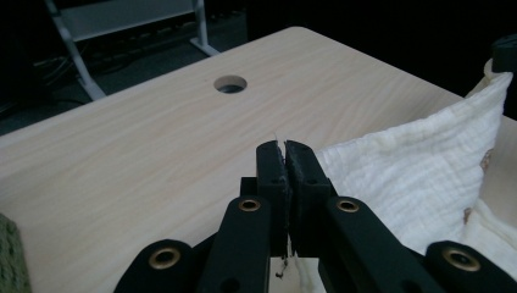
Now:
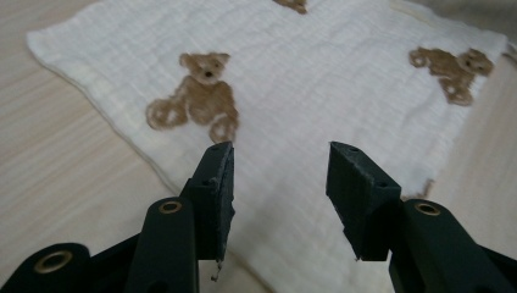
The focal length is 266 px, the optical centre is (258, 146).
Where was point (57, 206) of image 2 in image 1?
out of view
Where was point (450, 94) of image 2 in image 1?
out of view
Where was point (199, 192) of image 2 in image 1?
on the gripper
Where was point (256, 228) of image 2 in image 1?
out of view
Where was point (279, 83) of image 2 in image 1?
hidden
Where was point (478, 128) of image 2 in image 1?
out of view
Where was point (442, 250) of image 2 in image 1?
on the gripper
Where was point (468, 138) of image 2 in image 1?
out of view
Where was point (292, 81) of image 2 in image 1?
hidden
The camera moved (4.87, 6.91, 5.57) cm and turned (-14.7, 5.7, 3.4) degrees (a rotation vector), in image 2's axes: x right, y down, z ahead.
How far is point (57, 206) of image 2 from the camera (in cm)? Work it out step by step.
Match in image 1: out of view, so can't triangulate
Depth ≈ 14.3 cm
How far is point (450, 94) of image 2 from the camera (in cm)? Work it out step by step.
Match in image 1: out of view, so can't triangulate
Depth ≈ 20.9 cm
